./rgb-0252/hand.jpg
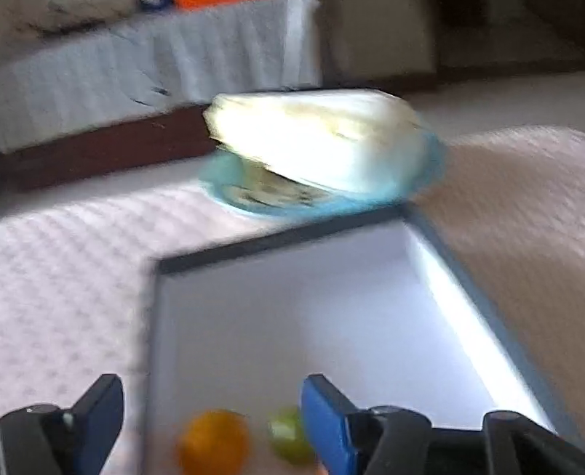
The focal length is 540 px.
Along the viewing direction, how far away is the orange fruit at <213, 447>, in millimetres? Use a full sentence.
Along the camera's viewing axis, the orange fruit at <213, 447> is 219 millimetres out.
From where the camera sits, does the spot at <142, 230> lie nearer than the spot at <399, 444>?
no
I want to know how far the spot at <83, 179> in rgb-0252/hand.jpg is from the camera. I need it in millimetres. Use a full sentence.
The distance between the lens and the spot at <83, 179> in rgb-0252/hand.jpg is 1839 millimetres.
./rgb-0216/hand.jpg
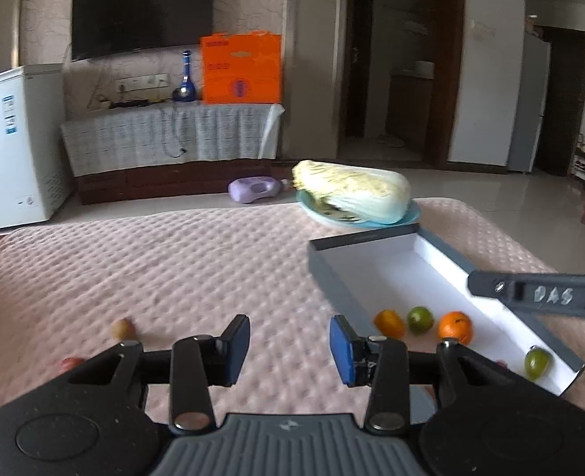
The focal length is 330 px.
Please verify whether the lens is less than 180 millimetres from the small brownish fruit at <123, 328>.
no
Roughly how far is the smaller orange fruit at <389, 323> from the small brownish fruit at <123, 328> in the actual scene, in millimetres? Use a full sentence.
As the crow flies, the smaller orange fruit at <389, 323> to the small brownish fruit at <123, 328> is 253 millimetres.
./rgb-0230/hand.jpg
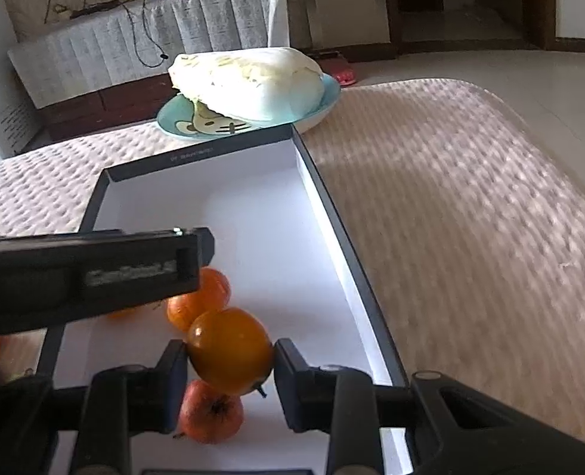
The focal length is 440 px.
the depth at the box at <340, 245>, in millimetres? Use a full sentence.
The estimated depth of the box at <340, 245> from the camera is 258 millimetres.
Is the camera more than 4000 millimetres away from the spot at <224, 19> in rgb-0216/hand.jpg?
no
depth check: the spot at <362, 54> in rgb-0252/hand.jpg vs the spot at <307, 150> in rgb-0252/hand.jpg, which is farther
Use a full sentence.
Between the spot at <307, 150> in rgb-0252/hand.jpg and the spot at <362, 54> in rgb-0252/hand.jpg, the one that lies farther from the camera is the spot at <362, 54> in rgb-0252/hand.jpg.
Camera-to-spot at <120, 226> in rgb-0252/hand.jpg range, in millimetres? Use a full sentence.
From the lens, the spot at <120, 226> in rgb-0252/hand.jpg is about 473 millimetres away.
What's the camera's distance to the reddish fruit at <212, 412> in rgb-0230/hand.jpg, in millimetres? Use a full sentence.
Looking through the camera, the reddish fruit at <212, 412> in rgb-0230/hand.jpg is about 183 millimetres away.
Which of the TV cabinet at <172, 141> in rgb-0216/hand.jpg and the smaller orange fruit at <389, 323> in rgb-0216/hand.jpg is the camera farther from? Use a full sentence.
Between the TV cabinet at <172, 141> in rgb-0216/hand.jpg and the smaller orange fruit at <389, 323> in rgb-0216/hand.jpg, the more distant from the lens is the TV cabinet.
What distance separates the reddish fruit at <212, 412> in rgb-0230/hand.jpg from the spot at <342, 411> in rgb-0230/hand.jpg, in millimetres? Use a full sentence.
The distance from the reddish fruit at <212, 412> in rgb-0230/hand.jpg to the spot at <342, 411> in rgb-0230/hand.jpg is 123 millimetres.
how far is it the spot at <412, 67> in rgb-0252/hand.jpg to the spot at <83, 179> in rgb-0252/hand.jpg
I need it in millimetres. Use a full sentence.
The estimated distance from the spot at <83, 179> in rgb-0252/hand.jpg to the spot at <412, 67> in rgb-0252/hand.jpg is 1362 millimetres.
